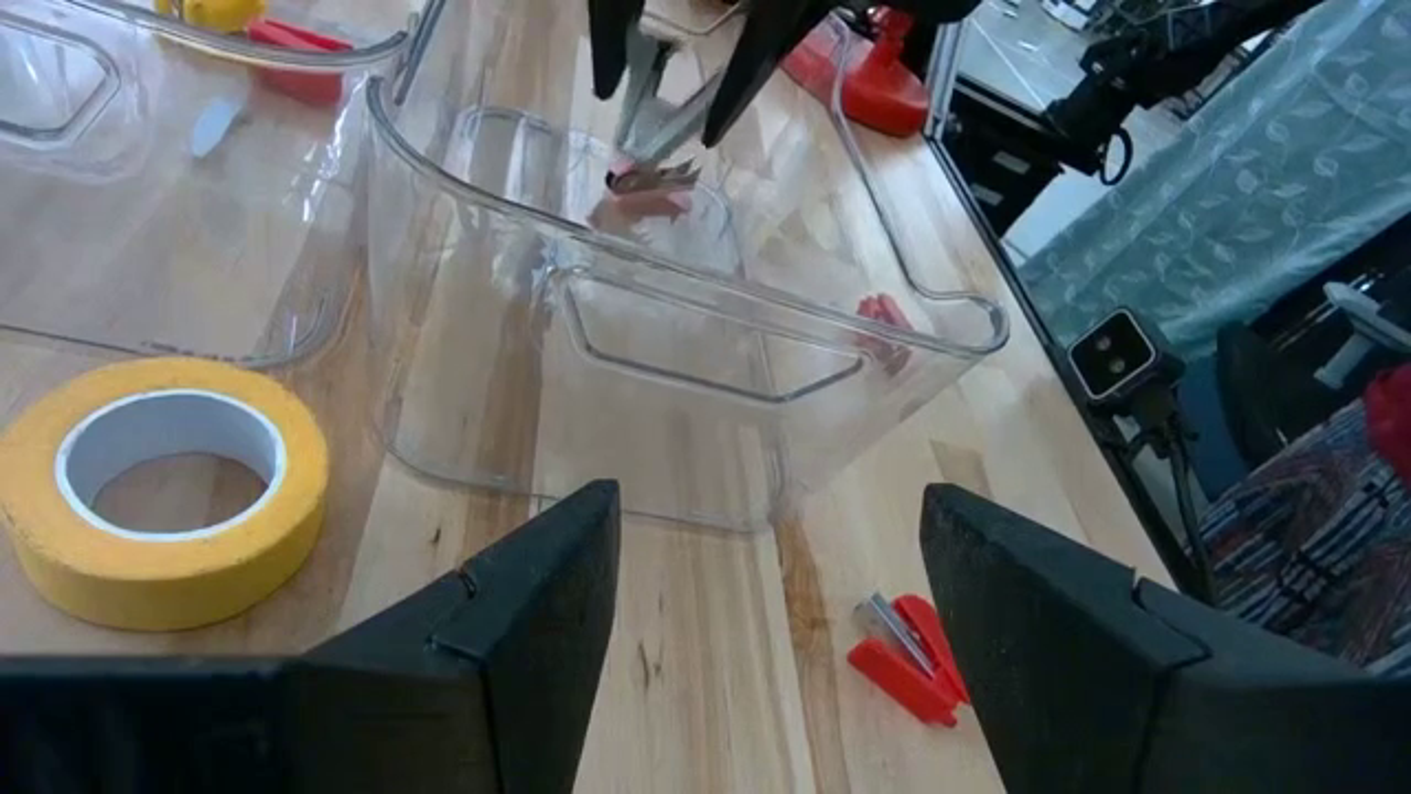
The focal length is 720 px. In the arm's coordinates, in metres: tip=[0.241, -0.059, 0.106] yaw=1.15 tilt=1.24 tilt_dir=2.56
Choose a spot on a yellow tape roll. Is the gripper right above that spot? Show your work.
Yellow tape roll: pixel (164, 477)
Going straight down, the gripper lands: below the picture
Gap right in the picture ~ -0.120 m
Gap up in the picture ~ 0.057 m
Picture right, in the arm's axes = (cos(yaw), sin(yaw)) = (cos(1.15), sin(1.15)) = (0.408, 0.913)
Picture up, in the arm's axes = (-sin(yaw), cos(yaw)) = (-0.913, 0.408)
Move = gap right * picture right + gap up * picture up = -0.120 * (0.408, 0.913) + 0.057 * (-0.913, 0.408) = (-0.101, -0.086) m
Target = tip + move = (0.241, -0.059) + (-0.101, -0.086) = (0.140, -0.145) m
Distance to move = sqrt((-0.101)**2 + (-0.086)**2) = 0.133 m
Lined up (within 0.02 m)? 0.133 >= 0.02, so no
